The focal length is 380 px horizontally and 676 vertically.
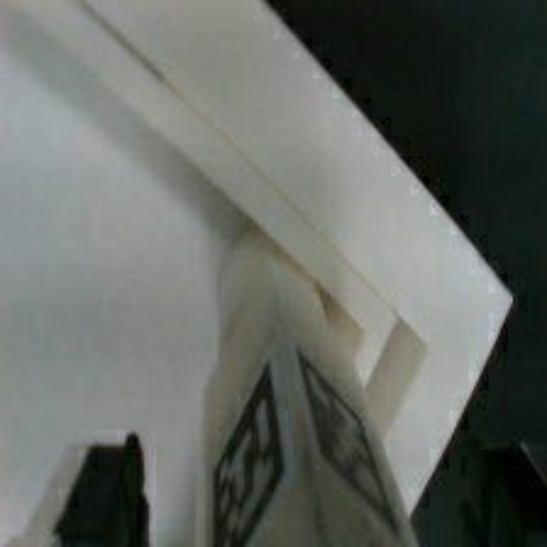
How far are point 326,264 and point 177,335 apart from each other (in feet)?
0.18

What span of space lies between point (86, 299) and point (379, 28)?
10.3cm

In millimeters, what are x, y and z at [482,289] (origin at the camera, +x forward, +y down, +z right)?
(113, 3, 60)

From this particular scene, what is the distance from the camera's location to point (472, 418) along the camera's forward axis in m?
0.16

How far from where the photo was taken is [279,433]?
69mm

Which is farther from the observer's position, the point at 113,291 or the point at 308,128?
the point at 113,291

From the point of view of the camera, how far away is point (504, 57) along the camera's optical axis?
0.417ft

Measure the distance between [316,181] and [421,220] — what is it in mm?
30

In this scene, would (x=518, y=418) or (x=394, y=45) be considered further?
(x=518, y=418)

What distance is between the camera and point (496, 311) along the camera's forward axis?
0.378 ft

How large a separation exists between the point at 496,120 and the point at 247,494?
0.371 feet

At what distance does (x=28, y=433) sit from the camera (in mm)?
130

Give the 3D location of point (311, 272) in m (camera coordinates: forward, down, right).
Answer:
(0.103, 0.000, 0.009)

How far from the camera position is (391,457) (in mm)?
122

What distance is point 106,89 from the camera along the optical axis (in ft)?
0.36

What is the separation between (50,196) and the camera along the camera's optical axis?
0.11m

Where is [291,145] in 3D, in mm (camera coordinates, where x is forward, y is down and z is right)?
(95, -17, 4)

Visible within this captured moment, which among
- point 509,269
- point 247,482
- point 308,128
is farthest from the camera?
point 509,269

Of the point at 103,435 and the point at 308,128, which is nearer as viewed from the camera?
the point at 308,128

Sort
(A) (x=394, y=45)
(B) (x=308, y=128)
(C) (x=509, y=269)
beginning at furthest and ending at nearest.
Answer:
(C) (x=509, y=269)
(A) (x=394, y=45)
(B) (x=308, y=128)

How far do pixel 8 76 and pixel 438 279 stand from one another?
0.406 feet

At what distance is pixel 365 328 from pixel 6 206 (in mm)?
106

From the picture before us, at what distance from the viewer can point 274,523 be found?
2.48 inches
